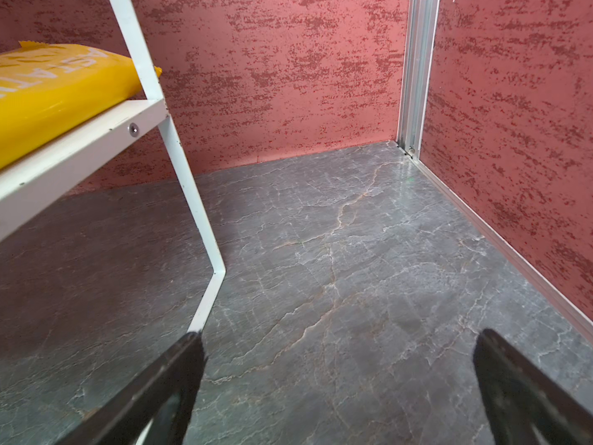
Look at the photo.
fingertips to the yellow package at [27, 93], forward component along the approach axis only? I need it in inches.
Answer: 2.9 in
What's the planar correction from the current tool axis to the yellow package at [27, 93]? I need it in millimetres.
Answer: 147 mm to the left; 67 mm up
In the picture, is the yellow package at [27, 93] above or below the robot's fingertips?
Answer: above
